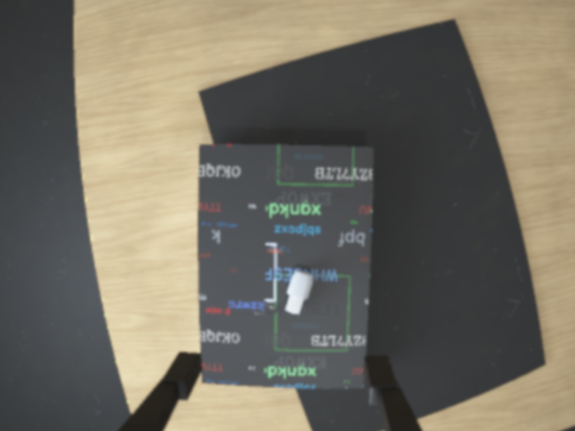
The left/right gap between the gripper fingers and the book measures 3.7 cm to the left.
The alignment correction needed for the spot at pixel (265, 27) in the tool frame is 3.8 cm to the left and 18.7 cm up.
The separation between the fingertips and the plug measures 22.9 cm.
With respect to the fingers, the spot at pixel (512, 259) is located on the right.
